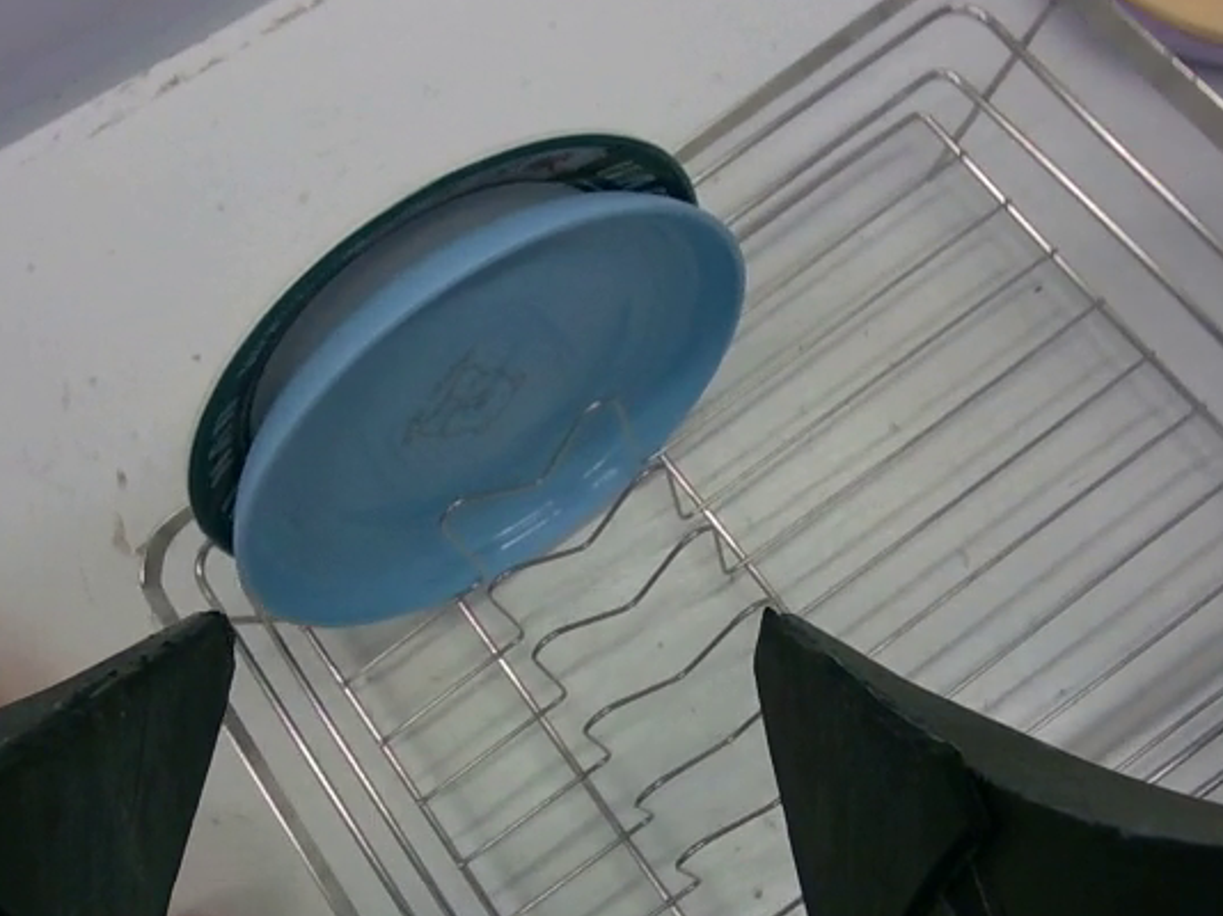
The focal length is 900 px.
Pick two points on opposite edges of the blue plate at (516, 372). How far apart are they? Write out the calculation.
True size ≈ 18.4 cm
Edge pixels: (248, 589), (715, 220)
Size in the image = sqrt((715 - 248)^2 + (589 - 220)^2) = 595 px
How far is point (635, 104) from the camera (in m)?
0.44
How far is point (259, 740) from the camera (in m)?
0.41
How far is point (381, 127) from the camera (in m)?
0.46
